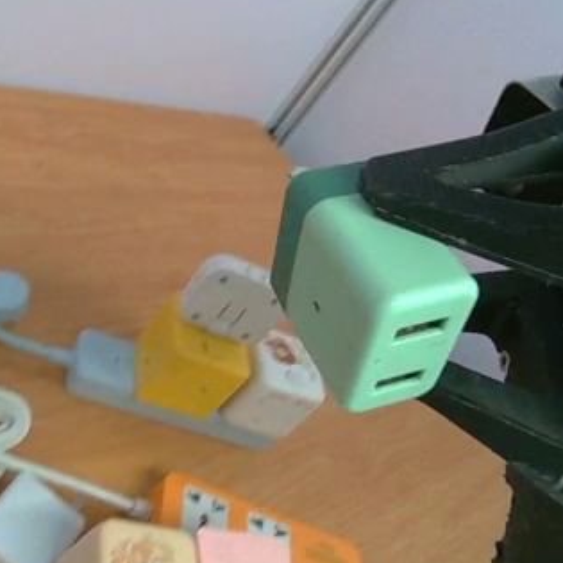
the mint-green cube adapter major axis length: 5.7 cm
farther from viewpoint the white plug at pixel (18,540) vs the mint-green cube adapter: The white plug
